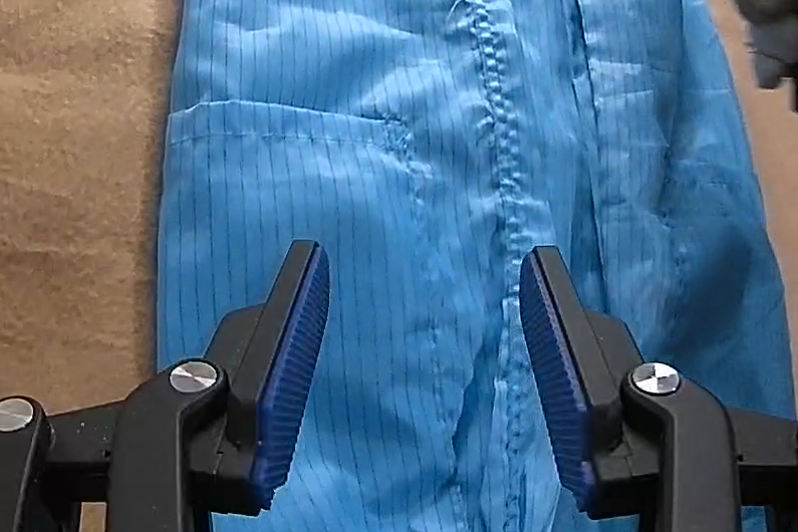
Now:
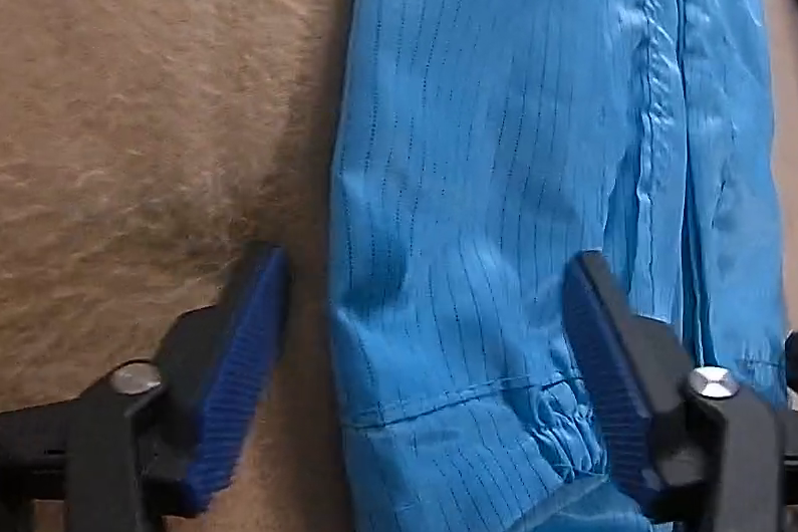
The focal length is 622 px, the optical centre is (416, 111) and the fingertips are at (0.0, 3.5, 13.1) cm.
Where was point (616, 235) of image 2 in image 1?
[477, 421]
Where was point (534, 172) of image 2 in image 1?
[352, 410]
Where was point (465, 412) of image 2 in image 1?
out of view
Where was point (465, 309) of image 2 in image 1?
[308, 513]
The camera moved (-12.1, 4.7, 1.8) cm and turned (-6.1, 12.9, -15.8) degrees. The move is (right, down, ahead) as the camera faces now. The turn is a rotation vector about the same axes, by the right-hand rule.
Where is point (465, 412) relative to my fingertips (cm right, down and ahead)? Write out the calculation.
Same point in image 1: out of view, so can't triangulate
Estimated depth ~ 12.4 cm
Right of the camera ~ 1.1 cm
Down from the camera ~ 6.6 cm
Offset = (right, down, depth) - fingertips = (1.1, 6.6, 12.4) - (0.0, 3.5, 13.1) = (1.1, 3.1, -0.7) cm
Between the fingers? no
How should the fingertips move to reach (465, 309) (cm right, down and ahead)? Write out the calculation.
Same point in image 1: (308, 513)
Lens distortion: too large to triangulate
Estimated depth ~ 13.8 cm
Right of the camera ~ 1.1 cm
Down from the camera ~ 4.6 cm
Offset = (right, down, depth) - fingertips = (1.1, 4.6, 13.8) - (0.0, 3.5, 13.1) = (1.1, 1.1, 0.7) cm
Between the fingers? maybe
